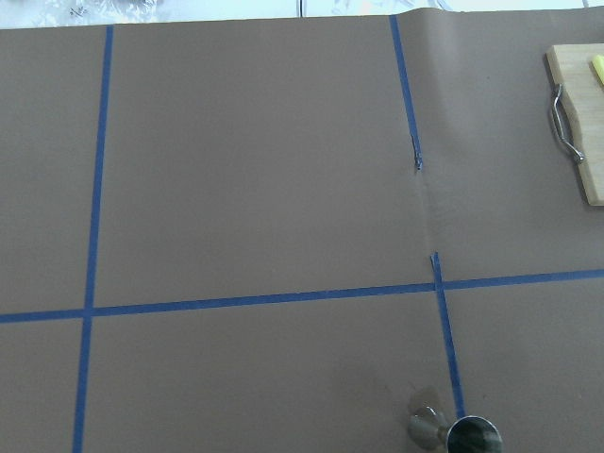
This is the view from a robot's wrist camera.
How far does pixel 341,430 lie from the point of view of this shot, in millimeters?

465 millimeters

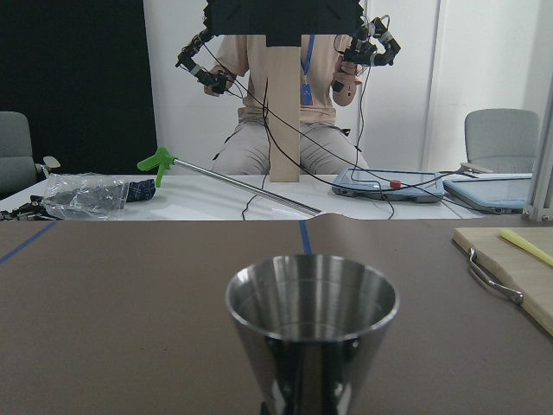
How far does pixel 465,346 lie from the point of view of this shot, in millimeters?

361 millimeters

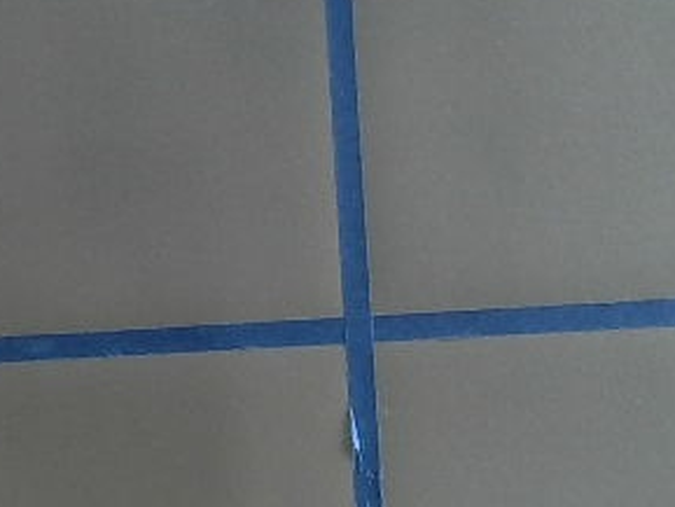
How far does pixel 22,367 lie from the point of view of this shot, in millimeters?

404 millimeters

